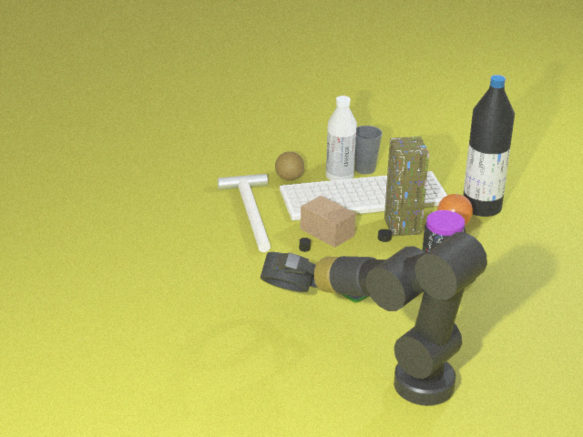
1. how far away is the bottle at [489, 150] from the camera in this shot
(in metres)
Close to 2.40 m.
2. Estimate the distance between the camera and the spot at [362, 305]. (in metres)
Around 2.21 m.
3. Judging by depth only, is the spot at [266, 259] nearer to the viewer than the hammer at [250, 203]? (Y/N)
Y
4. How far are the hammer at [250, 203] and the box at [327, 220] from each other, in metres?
About 0.20 m, straight-line.
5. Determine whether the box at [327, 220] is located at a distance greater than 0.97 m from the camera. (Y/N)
Y
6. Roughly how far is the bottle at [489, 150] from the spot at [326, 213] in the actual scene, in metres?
roughly 0.37 m
